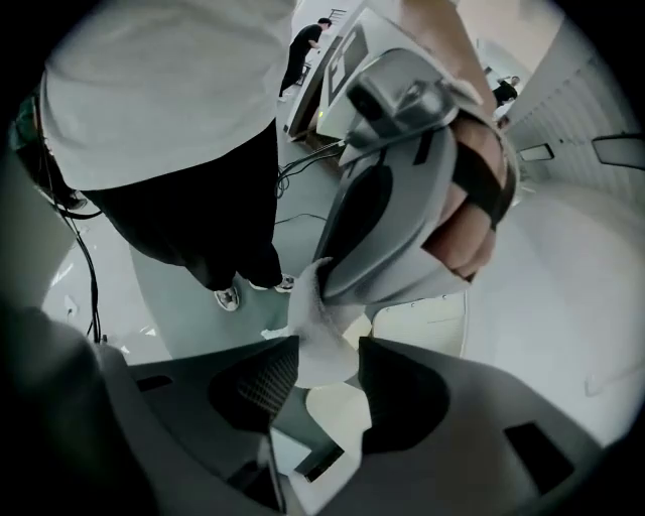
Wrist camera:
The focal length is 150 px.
Estimate the camera's range to the point at <319, 219>.
Answer: 135 centimetres
Which of the point at <388, 165> and the point at <421, 222> is the camera farther from?
Answer: The point at <388, 165>
Can you tell how far the point at <394, 140> is from the camera?
Answer: 7 centimetres
Range to the point at <347, 162>?
Answer: 11 centimetres
Can you tell if the point at <340, 173> is more than 260 centimetres away from the camera?
Answer: No
